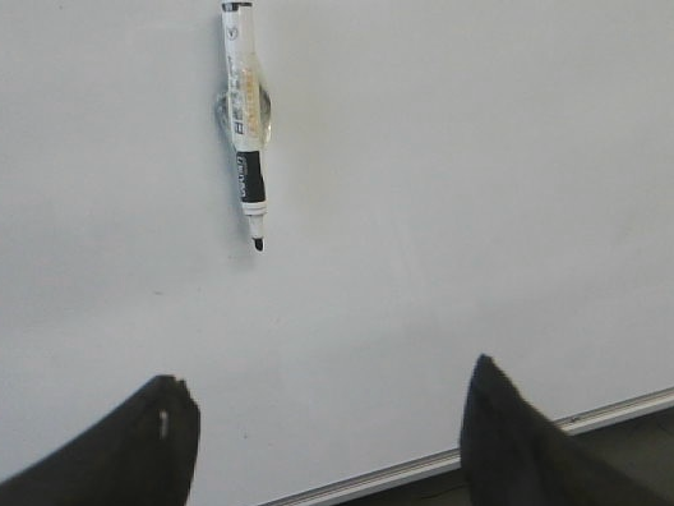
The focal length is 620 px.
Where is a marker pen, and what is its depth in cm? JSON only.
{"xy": [245, 124], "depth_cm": 33.0}
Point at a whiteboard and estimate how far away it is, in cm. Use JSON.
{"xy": [503, 178], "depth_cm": 40.1}
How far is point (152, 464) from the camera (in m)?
0.099
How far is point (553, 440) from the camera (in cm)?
9.1
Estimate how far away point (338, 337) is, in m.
0.415
